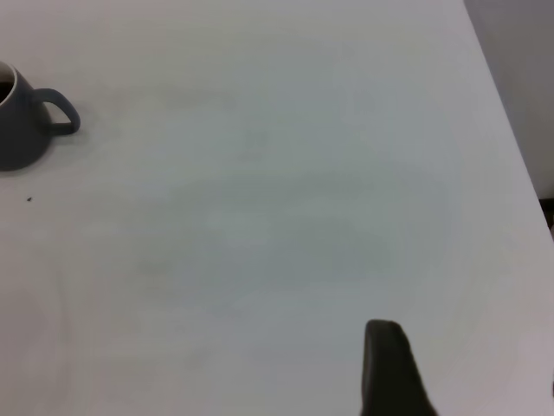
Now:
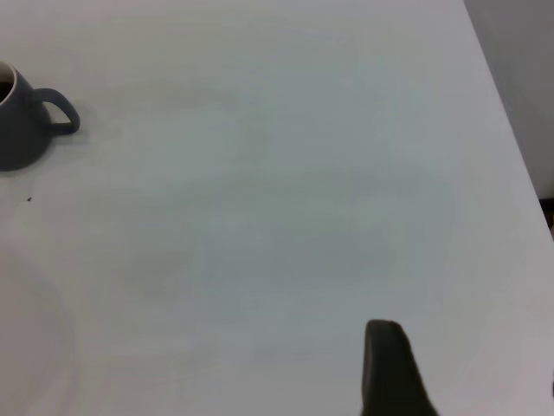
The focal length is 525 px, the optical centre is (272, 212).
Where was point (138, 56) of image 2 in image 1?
[138, 57]
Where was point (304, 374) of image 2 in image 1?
[303, 374]
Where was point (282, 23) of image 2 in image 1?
[282, 24]
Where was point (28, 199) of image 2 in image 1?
[29, 199]
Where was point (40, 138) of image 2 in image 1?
[40, 138]
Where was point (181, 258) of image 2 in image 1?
[180, 258]
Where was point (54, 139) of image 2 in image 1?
[54, 139]
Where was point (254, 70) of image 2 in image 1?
[254, 70]
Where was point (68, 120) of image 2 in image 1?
[69, 121]
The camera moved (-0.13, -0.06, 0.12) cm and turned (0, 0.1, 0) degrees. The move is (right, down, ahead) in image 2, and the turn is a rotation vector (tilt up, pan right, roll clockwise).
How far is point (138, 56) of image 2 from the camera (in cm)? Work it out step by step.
Same point in image 1: (138, 57)
Lens distortion: small
Corrected for the turn = (138, 57) rotated by (0, -0.1, 0) degrees = (137, 57)
Disparity in x = 137 - 138 = -1 px, too small to triangulate
Depth: about 64.5 cm
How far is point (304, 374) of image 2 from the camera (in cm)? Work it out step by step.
Same point in image 1: (303, 374)
Lens distortion: small
Corrected for the turn = (303, 374) rotated by (0, -0.1, 0) degrees = (302, 374)
Disparity in x = 302 - 304 = -2 px, too small to triangulate
Depth: about 45.9 cm
